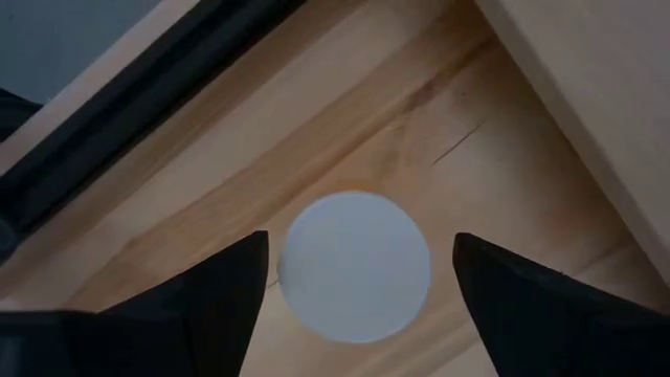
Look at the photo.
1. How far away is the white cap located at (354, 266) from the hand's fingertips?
1.5 centimeters.
